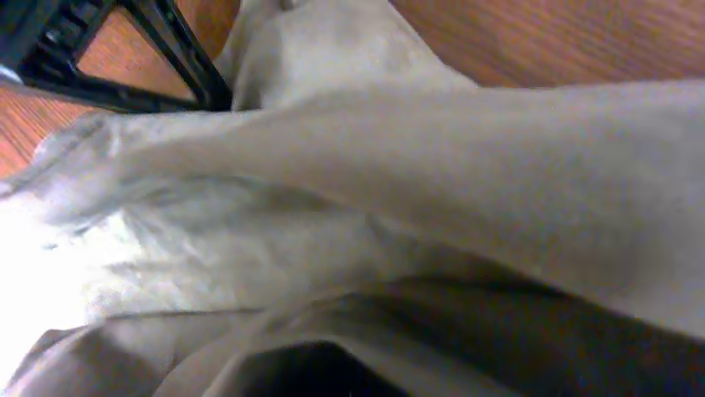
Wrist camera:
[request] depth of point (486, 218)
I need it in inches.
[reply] 5.5 inches
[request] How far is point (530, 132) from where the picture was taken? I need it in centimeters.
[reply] 13.6 centimeters
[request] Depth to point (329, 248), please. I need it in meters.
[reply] 0.161 meters
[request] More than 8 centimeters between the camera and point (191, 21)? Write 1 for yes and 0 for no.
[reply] 1
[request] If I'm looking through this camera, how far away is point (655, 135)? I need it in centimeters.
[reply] 12.8 centimeters
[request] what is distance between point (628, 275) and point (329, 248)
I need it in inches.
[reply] 4.5 inches
